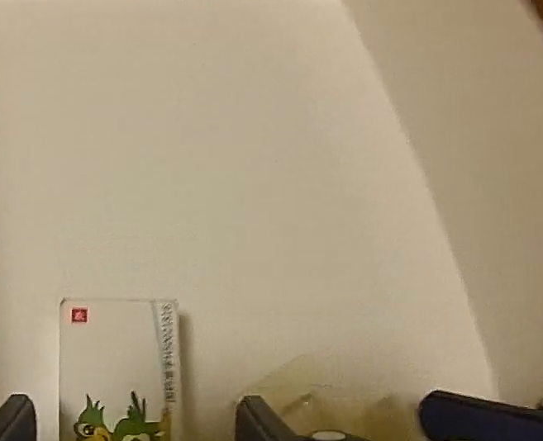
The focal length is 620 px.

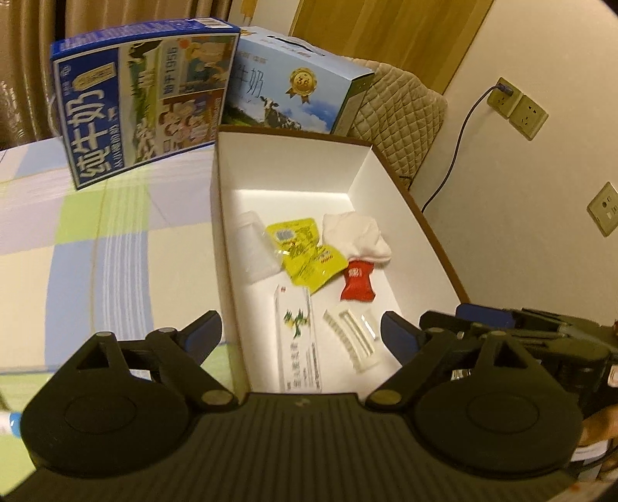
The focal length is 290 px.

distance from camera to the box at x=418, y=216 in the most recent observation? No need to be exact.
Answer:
0.36 metres
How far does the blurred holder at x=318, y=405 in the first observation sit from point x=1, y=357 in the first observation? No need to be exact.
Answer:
0.12 metres
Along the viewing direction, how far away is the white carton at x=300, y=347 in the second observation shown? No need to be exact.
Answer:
0.29 metres
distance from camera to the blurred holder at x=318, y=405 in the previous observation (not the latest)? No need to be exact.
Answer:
0.23 metres
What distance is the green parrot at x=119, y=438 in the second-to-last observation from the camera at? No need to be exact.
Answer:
0.18 metres
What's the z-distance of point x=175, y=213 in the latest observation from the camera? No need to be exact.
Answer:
0.39 metres
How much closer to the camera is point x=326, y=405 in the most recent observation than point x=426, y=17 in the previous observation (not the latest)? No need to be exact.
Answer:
0.22 metres
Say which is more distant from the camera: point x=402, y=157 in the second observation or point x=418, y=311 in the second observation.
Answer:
point x=402, y=157 in the second observation
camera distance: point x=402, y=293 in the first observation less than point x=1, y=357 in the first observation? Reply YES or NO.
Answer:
NO
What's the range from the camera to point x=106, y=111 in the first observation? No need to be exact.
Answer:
0.26 metres
